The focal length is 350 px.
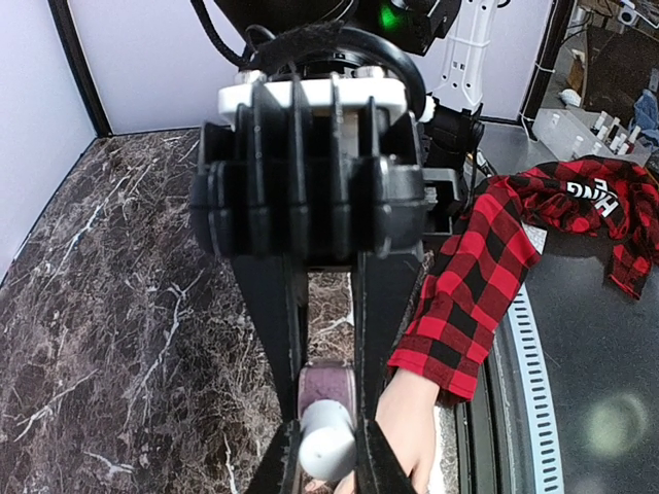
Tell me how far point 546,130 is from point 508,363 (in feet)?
1.768

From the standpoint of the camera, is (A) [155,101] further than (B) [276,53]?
Yes

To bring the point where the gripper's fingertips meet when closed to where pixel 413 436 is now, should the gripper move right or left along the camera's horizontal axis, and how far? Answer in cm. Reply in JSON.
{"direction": "right", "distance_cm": 8.5}

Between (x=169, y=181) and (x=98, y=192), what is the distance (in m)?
0.152

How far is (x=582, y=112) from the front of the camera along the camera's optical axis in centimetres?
65.8

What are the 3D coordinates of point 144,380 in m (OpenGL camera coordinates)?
(-0.206, -0.154, -0.359)

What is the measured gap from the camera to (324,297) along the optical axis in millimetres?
430

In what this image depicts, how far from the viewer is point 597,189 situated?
0.471 meters

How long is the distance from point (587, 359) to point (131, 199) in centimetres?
74.1

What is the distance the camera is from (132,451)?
1.001 feet

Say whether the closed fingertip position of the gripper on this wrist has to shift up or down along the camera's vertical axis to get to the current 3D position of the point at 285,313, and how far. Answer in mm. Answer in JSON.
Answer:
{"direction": "up", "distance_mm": 33}

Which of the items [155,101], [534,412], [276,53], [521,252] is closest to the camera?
[276,53]

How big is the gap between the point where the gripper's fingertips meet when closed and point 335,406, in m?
0.013

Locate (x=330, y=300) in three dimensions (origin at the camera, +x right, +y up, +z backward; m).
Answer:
(0.011, -0.062, -0.427)

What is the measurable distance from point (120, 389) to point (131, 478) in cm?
10.7

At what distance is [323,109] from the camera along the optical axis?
2.24 inches

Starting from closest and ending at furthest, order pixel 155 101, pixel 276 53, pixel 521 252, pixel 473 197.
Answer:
pixel 276 53 < pixel 521 252 < pixel 473 197 < pixel 155 101

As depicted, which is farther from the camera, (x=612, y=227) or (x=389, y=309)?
(x=612, y=227)

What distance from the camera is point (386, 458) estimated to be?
2.74 inches

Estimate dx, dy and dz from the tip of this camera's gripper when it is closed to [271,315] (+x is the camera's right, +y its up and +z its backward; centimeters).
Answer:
(-1.9, 3.2, -2.4)

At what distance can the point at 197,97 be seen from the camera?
701 mm

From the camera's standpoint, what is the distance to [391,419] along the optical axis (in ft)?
1.005

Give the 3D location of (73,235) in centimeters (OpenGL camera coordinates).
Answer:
(-42.4, 2.3, -50.3)

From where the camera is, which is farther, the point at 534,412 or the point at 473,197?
the point at 473,197

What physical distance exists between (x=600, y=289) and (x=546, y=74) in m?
0.454

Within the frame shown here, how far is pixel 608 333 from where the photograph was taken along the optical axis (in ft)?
1.213

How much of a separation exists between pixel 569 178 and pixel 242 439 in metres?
0.611
